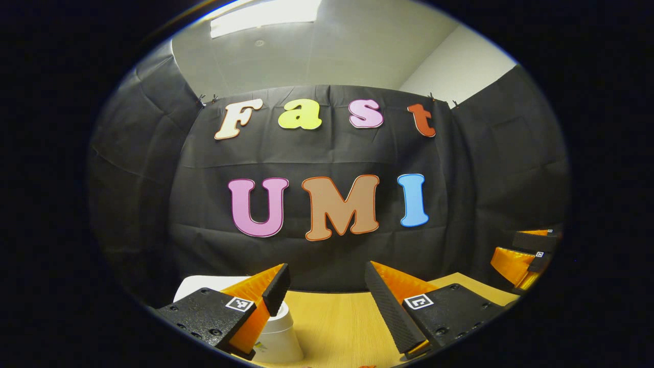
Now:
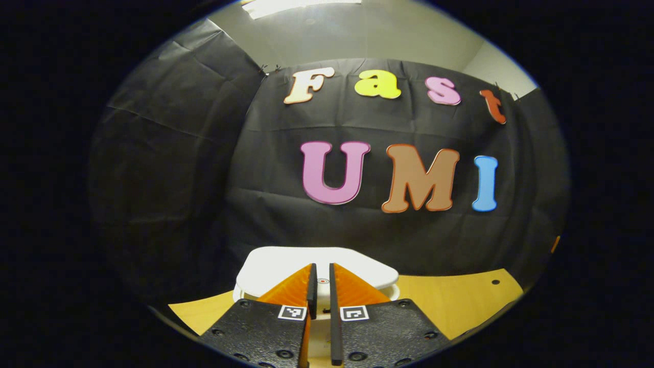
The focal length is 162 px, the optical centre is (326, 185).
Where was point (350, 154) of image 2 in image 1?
[271, 190]
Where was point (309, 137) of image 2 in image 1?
[235, 175]
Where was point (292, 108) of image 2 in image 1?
[221, 144]
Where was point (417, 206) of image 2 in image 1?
[341, 232]
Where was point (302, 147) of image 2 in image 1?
[229, 185]
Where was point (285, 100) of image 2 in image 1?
[215, 136]
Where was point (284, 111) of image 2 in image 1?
[214, 147]
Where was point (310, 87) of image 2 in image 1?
[239, 121]
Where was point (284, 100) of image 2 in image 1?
[214, 136]
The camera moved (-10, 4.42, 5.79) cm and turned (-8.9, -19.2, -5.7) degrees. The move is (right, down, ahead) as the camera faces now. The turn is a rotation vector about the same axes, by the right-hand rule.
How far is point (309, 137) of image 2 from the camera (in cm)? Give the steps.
In image 1: (235, 175)
Lens distortion: too large to triangulate
Estimated depth ≈ 71.9 cm
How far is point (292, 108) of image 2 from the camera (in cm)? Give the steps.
In image 1: (221, 144)
Lens distortion: too large to triangulate
Estimated depth ≈ 75.7 cm
